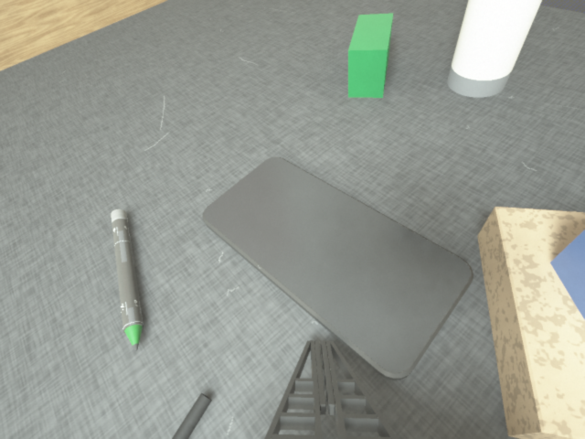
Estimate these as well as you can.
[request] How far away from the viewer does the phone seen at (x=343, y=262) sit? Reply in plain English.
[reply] Somewhere near 175 mm.
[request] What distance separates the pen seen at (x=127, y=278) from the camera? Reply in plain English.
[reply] I'd estimate 187 mm.
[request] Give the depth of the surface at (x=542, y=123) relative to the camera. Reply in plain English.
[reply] Somewhere near 230 mm.
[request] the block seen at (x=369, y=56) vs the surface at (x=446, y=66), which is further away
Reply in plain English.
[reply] I'd go with the surface at (x=446, y=66).
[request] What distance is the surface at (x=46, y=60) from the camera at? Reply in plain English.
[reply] Depth: 435 mm.
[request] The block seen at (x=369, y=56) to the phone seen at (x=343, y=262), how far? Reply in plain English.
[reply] Somewhere around 175 mm.
